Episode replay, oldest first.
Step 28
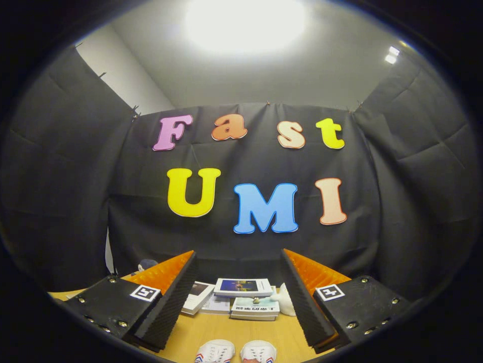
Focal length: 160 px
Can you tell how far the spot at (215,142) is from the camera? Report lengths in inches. 41.7 inches or so.
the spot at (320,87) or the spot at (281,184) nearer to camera The spot at (281,184), by the look of it.
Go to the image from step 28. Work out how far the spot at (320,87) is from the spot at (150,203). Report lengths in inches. Estimated: 97.5 inches.
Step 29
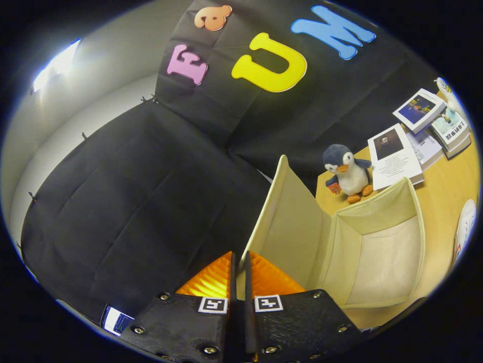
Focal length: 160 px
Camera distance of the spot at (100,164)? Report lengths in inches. Estimated at 24.8 inches.
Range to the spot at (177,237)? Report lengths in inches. I'd estimate 27.4 inches.
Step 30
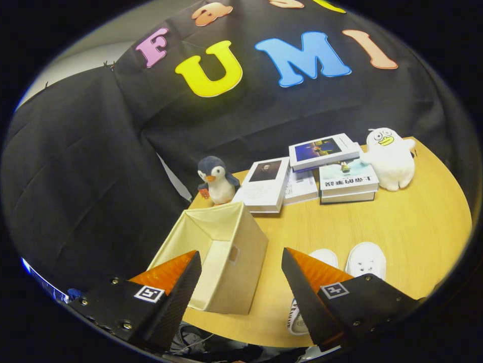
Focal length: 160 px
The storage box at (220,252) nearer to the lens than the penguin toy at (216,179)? Yes.
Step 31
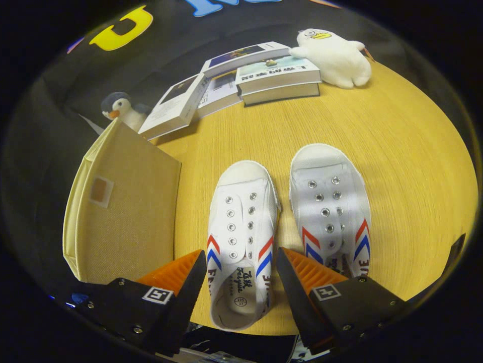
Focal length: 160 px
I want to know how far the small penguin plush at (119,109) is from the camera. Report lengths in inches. 13.4 inches or so.
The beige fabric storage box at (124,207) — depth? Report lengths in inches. The depth is 7.2 inches.
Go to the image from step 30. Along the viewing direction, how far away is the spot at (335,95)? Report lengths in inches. 22.1 inches, roughly.
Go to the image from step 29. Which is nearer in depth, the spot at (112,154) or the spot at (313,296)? The spot at (313,296) sits closer.
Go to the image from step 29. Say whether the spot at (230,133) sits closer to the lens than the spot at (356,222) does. No.
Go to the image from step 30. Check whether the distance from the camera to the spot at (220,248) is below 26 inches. Yes.
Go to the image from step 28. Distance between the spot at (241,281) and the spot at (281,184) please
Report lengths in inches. Roughly 25.1 inches.
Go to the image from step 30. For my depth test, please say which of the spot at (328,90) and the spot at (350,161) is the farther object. The more distant is the spot at (328,90).
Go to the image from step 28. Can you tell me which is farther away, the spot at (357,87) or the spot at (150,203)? The spot at (357,87) is further.
